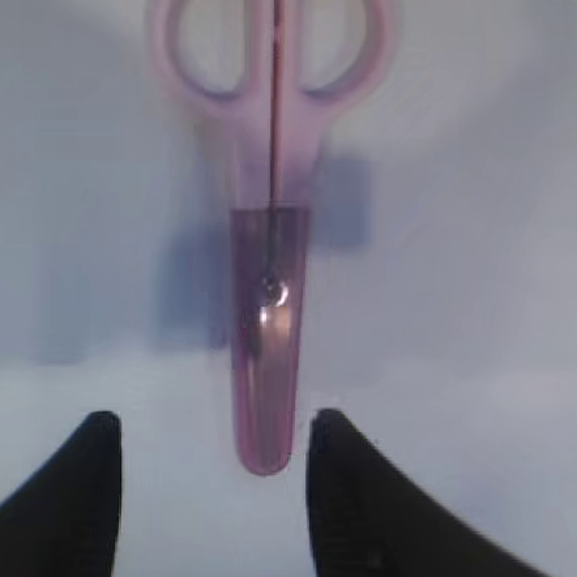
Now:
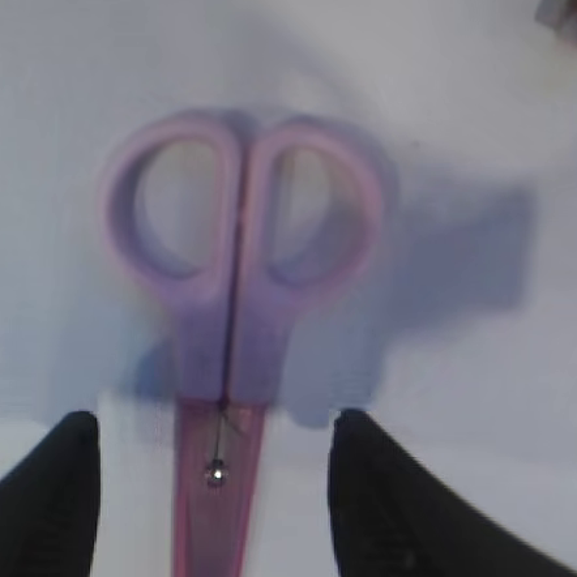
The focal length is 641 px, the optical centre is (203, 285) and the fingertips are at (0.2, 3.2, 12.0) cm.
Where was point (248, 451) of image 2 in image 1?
[296, 259]
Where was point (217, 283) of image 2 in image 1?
[260, 98]
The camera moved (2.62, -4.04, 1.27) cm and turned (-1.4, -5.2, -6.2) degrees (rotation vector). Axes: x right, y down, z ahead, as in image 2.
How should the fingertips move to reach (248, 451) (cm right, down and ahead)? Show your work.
In image 1: (296, 259)
Lens distortion: small
Corrected for the turn = (296, 259) rotated by (1.4, 5.2, 6.2) degrees = (360, 256)
Parallax in y = 256 - 451 = -195 px
Pixels from centre = 256 - 285 = -29 px
Depth = (focal length * move down - pixels from centre * move ahead) / parallax = (641 * (-4.04) - (-29) * 1.27) / (-195) = (-2589.64 - (-36.83)) / (-195) = -2552.81 / (-195) = 13.1 cm
Right of the camera = (x - centre x) * depth / focal length = (248 - 203) * 13.1 / 641 = 0.9 cm
Down from the camera = (y - centre y) * depth / focal length = (451 - 285) * 13.1 / 641 = 3.4 cm
From the fingertips = (right, down, depth) - fingertips = (0.9, 3.4, 13.1) - (0.2, 3.2, 12.0) = (0.7, 0.2, 1.1) cm
Between the fingers? maybe
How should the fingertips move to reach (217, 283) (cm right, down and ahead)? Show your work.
In image 1: (260, 98)
Lens distortion: small
Corrected for the turn = (260, 98) rotated by (1.4, 5.2, 6.2) degrees = (341, 89)
Parallax in y = 89 - 283 = -194 px
Pixels from centre = 89 - 285 = -196 px
Depth = (focal length * move down - pixels from centre * move ahead) / parallax = (641 * (-4.04) - (-196) * 1.27) / (-194) = (-2589.64 - (-248.92)) / (-194) = -2340.72 / (-194) = 12.1 cm
Right of the camera = (x - centre x) * depth / focal length = (217 - 203) * 12.1 / 641 = 0.3 cm
Down from the camera = (y - centre y) * depth / focal length = (283 - 285) * 12.1 / 641 = 0.0 cm
From the fingertips = (right, down, depth) - fingertips = (0.3, 0.0, 12.1) - (0.2, 3.2, 12.0) = (0.1, -3.2, 0.1) cm
Between the fingers? no
